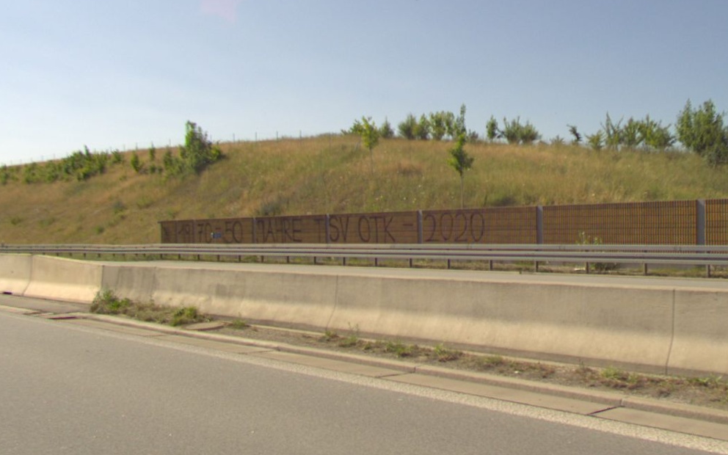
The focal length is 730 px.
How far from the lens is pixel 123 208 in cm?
6782

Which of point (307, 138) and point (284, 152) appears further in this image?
point (307, 138)

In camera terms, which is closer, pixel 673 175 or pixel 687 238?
pixel 687 238

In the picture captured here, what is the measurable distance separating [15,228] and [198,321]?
74.7 metres

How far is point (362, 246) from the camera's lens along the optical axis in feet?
100

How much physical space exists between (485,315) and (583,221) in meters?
17.2

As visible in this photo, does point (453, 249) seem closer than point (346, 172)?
Yes

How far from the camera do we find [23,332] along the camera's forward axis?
39.8ft

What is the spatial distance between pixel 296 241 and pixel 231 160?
32505 mm

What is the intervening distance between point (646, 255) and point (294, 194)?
32.4 meters

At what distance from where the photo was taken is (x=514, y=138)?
2272 inches

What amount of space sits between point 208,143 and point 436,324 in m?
63.0

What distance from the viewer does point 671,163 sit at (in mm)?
38821

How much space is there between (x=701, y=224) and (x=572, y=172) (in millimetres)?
18201

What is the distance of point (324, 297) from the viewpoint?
418 inches

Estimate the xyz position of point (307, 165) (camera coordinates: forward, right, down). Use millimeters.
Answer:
(55827, -4123, -4495)

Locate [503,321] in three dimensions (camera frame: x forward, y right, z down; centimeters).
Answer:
(829, 160, 105)

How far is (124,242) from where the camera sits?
5537 centimetres

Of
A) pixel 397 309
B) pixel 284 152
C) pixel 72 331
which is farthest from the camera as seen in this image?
pixel 284 152

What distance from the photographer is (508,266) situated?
26280 millimetres

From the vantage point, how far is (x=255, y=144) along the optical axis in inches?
2749

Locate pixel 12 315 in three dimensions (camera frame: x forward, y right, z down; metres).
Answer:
(14.87, -6.59, 1.63)

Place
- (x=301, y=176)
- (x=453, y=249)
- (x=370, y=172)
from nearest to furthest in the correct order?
1. (x=453, y=249)
2. (x=370, y=172)
3. (x=301, y=176)
